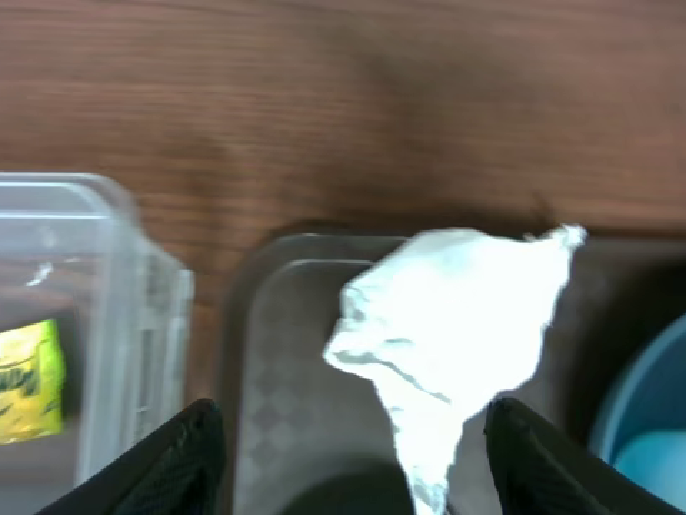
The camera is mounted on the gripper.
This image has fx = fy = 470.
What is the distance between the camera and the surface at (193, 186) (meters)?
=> 0.268
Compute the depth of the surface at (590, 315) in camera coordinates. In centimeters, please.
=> 24.4
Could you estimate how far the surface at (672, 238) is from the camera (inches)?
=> 10.0
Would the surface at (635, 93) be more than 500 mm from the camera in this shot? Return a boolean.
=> false
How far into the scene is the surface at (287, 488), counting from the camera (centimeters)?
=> 23.1
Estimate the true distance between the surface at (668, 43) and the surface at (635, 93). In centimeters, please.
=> 4.1
